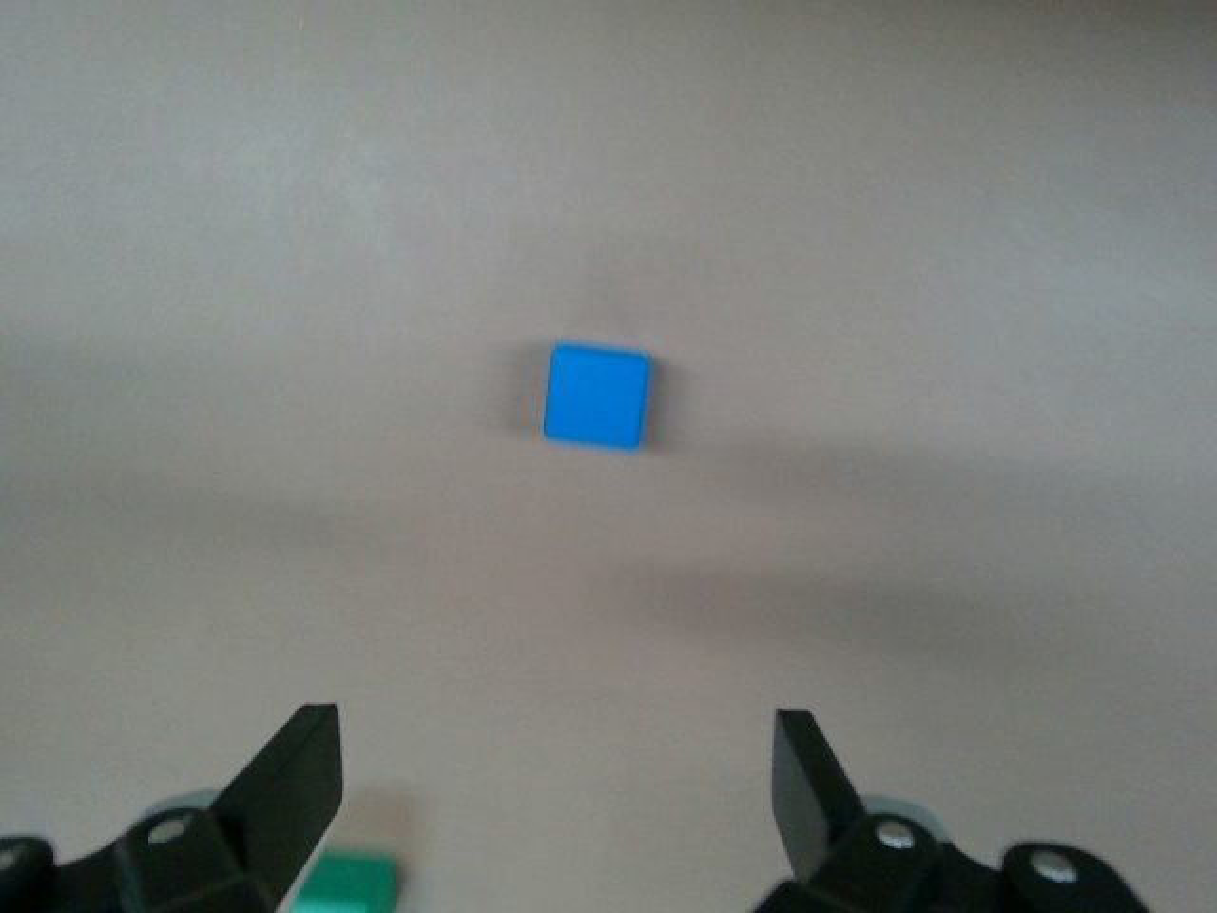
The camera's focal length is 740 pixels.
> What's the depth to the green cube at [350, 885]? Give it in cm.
Approx. 47.2 centimeters.
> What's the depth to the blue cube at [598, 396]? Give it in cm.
Approx. 36.9 centimeters.
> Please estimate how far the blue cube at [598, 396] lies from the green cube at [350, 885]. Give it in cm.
Approx. 36.3 centimeters.
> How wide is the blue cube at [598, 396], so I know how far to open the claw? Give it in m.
Approx. 0.050 meters.
